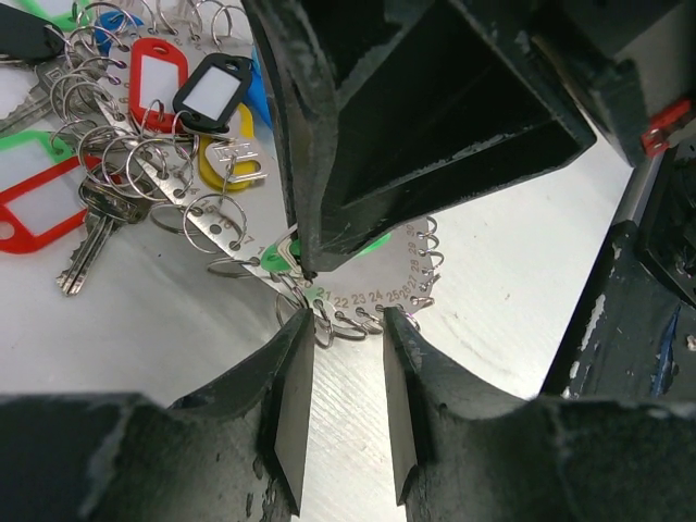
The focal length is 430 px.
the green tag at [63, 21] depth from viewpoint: 17.6 cm
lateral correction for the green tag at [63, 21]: Left: 11.9 cm
